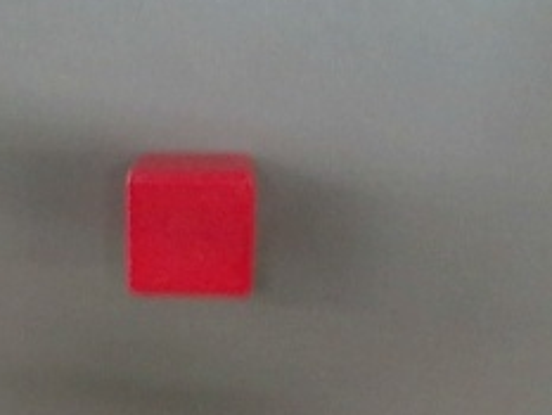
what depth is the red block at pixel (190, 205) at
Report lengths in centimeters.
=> The red block at pixel (190, 205) sits about 35.1 centimeters away.
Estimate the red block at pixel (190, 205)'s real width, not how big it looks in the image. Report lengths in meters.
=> Probably around 0.049 meters.
